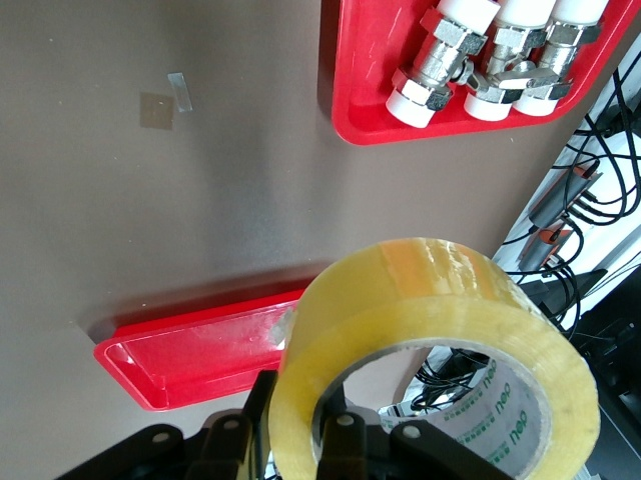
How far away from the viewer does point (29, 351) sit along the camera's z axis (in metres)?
0.50

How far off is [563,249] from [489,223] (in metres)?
0.21

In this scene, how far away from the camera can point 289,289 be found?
1.809 ft

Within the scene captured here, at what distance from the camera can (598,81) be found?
1.355 ft

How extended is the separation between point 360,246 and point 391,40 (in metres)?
0.27

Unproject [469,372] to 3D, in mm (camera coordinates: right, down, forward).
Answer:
(351, 309, 930)

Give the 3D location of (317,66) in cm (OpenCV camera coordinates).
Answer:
(-0.5, -14.5, 31.5)

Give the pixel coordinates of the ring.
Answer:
(440, 350)

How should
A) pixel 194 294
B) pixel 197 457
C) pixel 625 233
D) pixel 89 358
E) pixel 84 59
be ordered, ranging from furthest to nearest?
pixel 625 233 → pixel 89 358 → pixel 194 294 → pixel 84 59 → pixel 197 457

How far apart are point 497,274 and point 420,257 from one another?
0.03 meters

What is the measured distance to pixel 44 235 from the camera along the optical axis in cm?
36.7

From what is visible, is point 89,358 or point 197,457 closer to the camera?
point 197,457

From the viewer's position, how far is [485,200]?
52.0 cm

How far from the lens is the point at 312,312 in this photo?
0.14 meters

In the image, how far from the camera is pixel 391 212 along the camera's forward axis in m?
0.48

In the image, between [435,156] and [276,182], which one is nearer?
[276,182]

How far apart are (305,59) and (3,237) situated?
0.32 meters

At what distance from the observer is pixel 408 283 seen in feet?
0.40
